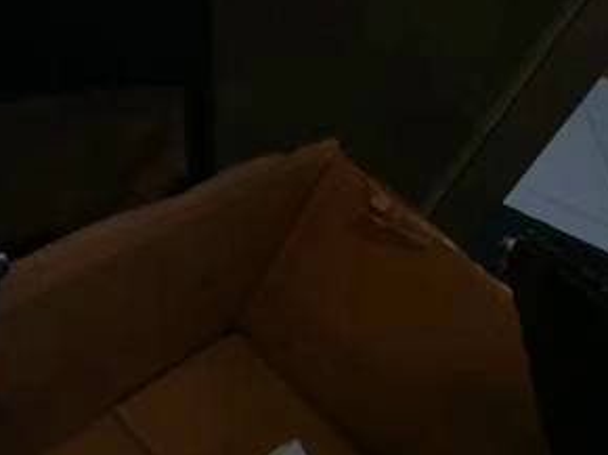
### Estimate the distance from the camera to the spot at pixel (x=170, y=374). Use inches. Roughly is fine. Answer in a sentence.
The spot at pixel (x=170, y=374) has a depth from the camera of 20 in.

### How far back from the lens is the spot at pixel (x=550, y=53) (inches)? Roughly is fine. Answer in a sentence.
From the lens, the spot at pixel (x=550, y=53) is about 30 in away.

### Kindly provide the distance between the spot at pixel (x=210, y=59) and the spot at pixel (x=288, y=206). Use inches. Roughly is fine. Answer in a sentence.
The 3D distance between the spot at pixel (x=210, y=59) and the spot at pixel (x=288, y=206) comes to 5 in.

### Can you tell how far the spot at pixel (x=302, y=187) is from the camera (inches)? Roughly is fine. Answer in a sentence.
From the lens, the spot at pixel (x=302, y=187) is about 19 in away.

